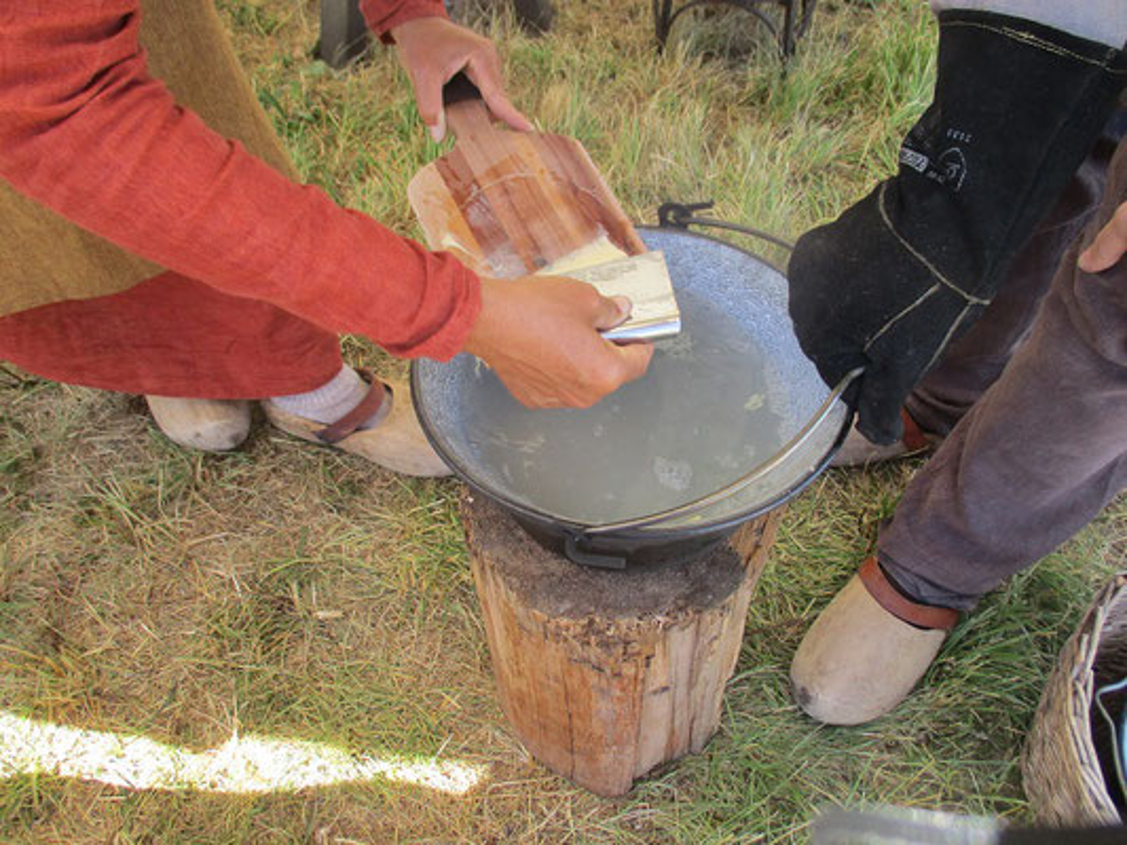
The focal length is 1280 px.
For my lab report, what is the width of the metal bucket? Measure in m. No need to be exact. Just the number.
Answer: 0.4
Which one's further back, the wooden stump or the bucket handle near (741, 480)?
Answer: wooden stump
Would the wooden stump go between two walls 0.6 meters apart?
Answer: Yes
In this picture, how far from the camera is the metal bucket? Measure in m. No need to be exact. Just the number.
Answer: 1.3
